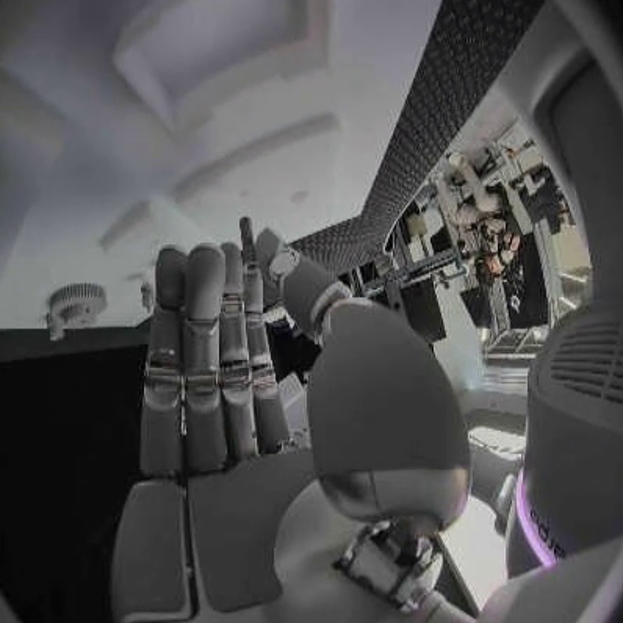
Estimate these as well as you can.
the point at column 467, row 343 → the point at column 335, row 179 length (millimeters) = 3615
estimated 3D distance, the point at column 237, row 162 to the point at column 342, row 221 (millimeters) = 180
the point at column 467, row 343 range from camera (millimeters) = 2800
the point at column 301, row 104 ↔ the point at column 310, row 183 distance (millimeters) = 73
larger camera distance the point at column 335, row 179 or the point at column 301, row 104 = point at column 335, row 179
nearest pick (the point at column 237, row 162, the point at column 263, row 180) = point at column 237, row 162
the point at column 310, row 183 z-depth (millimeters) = 163
